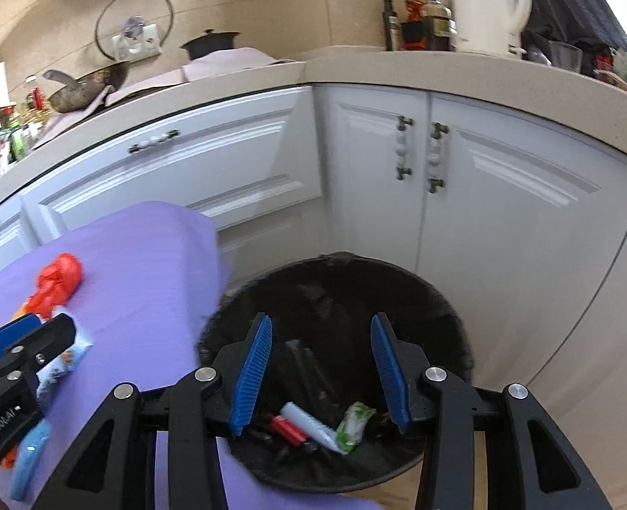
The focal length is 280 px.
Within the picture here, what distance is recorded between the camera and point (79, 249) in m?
0.304

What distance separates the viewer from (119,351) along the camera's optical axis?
0.547 ft

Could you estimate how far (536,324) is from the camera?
0.324 m

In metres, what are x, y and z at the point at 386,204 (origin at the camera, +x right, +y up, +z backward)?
(0.156, 0.108, -0.590)

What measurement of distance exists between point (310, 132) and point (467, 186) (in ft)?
1.428

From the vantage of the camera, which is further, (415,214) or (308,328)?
(415,214)

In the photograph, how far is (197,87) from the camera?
51.5 centimetres

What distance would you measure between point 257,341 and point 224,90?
635 mm

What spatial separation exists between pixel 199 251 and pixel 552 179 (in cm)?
44.7

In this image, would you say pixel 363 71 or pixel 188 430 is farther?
pixel 363 71

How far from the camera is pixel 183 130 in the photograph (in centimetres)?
52.8

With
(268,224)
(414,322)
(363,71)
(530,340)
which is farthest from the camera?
(268,224)

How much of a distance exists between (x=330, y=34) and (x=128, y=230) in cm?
74.8

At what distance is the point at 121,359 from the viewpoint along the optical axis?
0.529 feet

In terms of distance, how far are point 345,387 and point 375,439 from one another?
0.333 ft

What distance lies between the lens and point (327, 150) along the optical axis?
0.721 m

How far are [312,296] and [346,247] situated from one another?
1.594 feet

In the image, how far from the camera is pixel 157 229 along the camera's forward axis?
0.317m

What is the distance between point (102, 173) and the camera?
479 millimetres

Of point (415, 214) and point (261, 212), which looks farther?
point (261, 212)

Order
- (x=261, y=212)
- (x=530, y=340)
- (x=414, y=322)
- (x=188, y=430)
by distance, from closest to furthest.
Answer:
(x=188, y=430) → (x=414, y=322) → (x=530, y=340) → (x=261, y=212)

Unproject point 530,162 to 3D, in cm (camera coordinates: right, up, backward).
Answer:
(27.0, 11.5, -26.2)

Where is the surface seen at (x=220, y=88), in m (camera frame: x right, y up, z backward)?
(-0.215, 0.377, -0.540)
